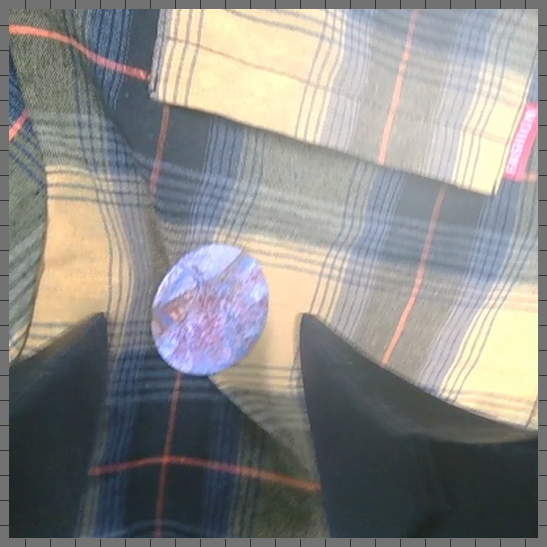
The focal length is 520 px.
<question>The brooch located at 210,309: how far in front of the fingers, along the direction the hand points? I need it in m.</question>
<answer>0.013</answer>
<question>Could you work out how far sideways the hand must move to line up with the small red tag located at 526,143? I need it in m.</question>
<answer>right 0.107</answer>
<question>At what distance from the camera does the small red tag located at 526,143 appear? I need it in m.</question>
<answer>0.171</answer>
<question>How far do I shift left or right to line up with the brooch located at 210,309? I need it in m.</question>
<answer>right 0.002</answer>
